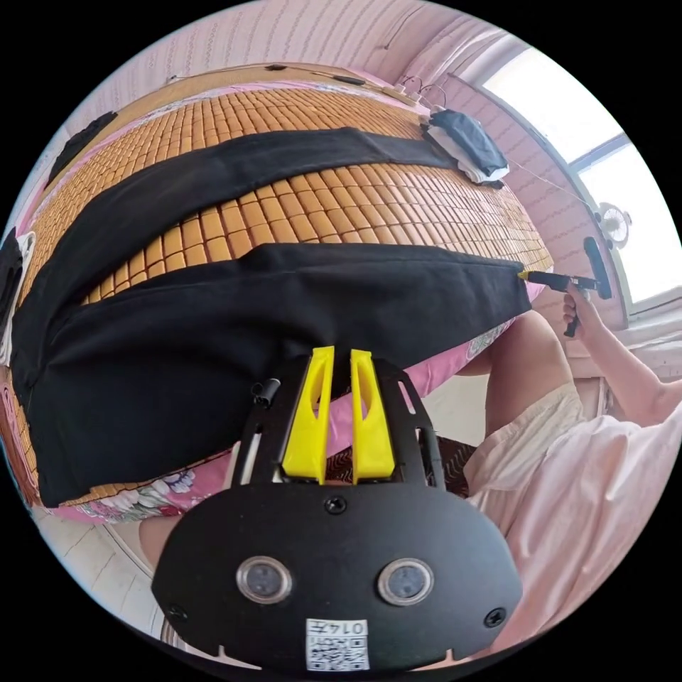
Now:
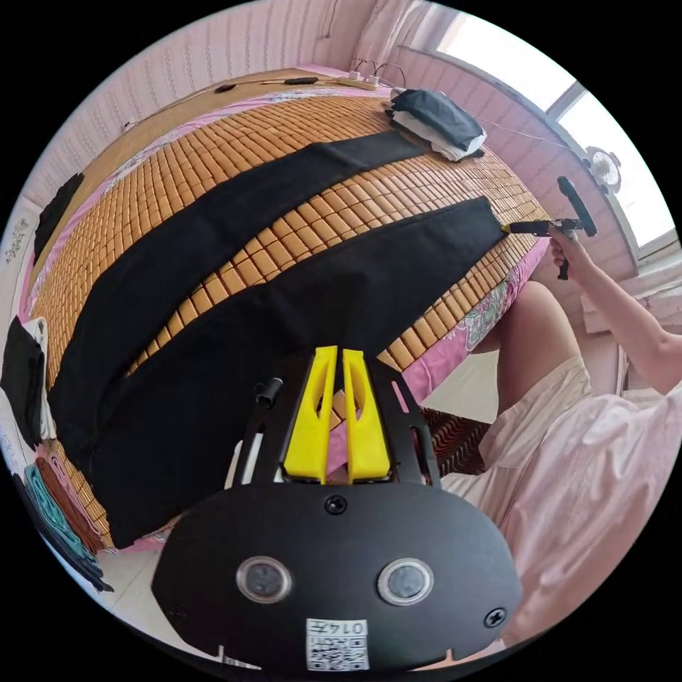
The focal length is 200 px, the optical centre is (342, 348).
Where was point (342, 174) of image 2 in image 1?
[372, 158]
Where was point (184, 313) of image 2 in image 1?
[168, 243]
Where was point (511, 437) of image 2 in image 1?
[502, 459]
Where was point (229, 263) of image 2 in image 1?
[234, 201]
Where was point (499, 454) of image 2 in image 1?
[489, 476]
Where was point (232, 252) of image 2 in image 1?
[241, 191]
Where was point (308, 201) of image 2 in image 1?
[334, 169]
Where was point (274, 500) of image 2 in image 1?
on the gripper
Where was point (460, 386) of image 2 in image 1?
[435, 409]
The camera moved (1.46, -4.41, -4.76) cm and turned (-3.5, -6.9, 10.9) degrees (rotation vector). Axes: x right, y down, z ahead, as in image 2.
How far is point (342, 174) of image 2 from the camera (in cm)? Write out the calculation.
Match in image 1: (372, 158)
Lens distortion: too large to triangulate
Depth by eye: about 27.3 cm
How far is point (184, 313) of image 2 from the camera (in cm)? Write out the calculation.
Match in image 1: (168, 243)
Lens distortion: too large to triangulate
Depth by eye: about 21.0 cm
